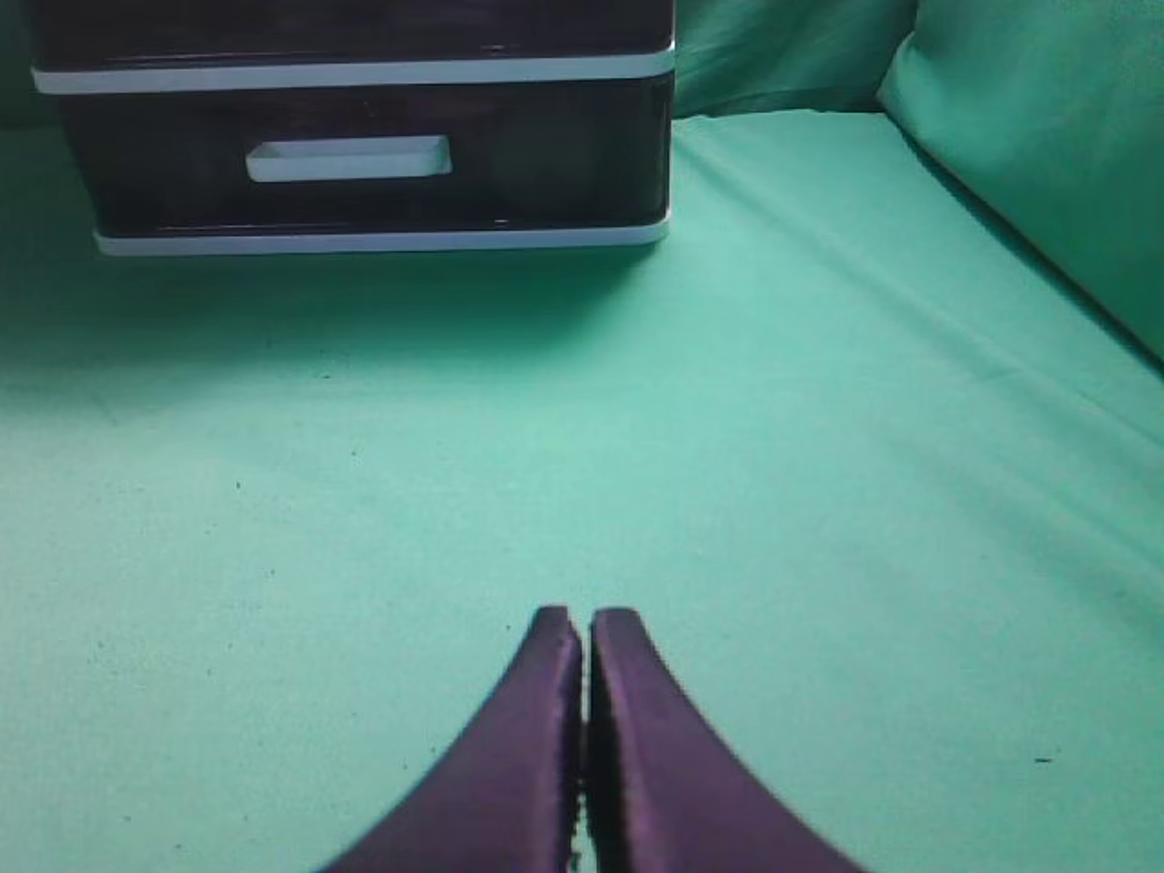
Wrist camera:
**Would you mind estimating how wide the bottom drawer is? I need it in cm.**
Best guess: 8.9 centimetres.

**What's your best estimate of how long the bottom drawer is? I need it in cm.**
I'd say 33.4 centimetres.

